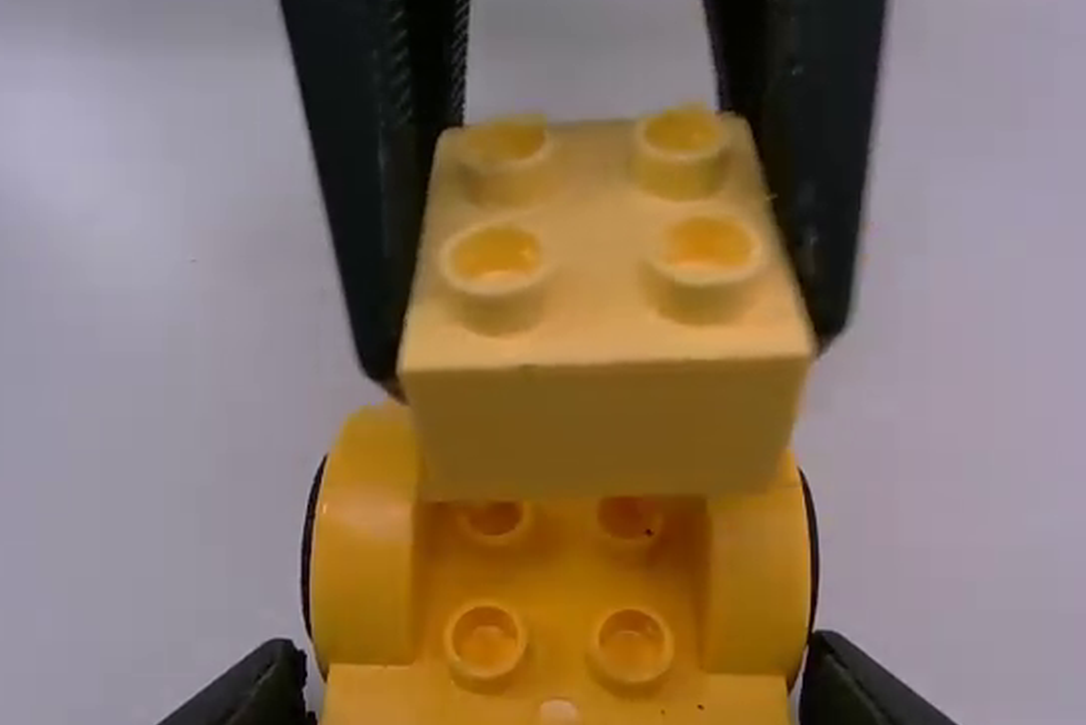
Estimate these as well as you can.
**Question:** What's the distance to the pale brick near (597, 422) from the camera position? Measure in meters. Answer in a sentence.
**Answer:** In this image, the depth of the pale brick near (597, 422) is roughly 0.067 meters.

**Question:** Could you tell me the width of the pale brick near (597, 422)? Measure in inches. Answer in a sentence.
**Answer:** A gripper closing on the pale brick near (597, 422) needs an opening of about 1.3 inches.

